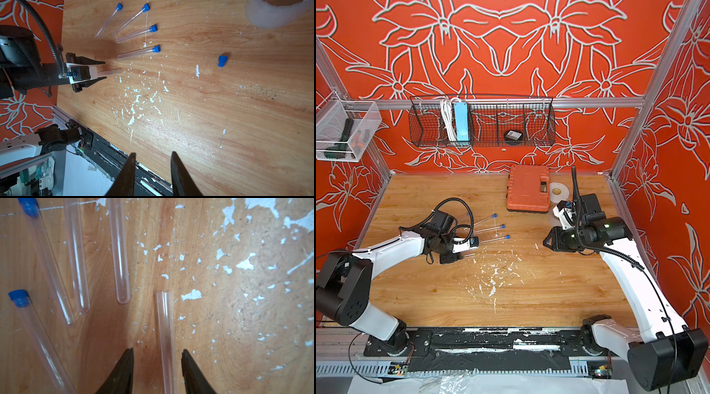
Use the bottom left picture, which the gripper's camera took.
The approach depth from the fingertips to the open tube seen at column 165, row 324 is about 30 mm.
